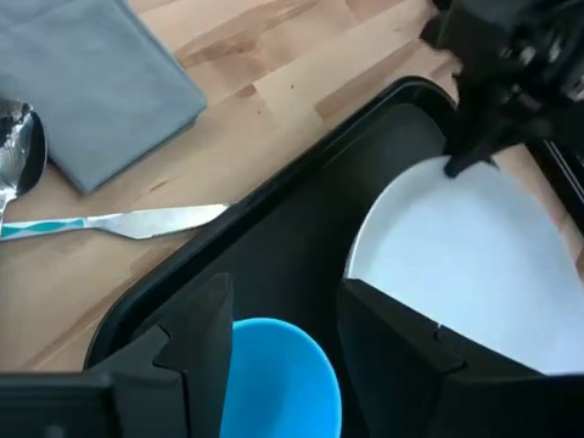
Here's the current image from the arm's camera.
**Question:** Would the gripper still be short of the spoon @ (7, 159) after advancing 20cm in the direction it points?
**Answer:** No.

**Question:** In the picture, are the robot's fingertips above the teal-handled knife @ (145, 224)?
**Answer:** No.

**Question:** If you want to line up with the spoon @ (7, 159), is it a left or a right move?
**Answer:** left

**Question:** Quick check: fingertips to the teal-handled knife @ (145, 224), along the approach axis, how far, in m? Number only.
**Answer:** 0.15

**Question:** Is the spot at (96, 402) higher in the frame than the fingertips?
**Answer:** No.

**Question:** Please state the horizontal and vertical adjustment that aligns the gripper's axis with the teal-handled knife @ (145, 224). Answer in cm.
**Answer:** left: 8, then down: 4

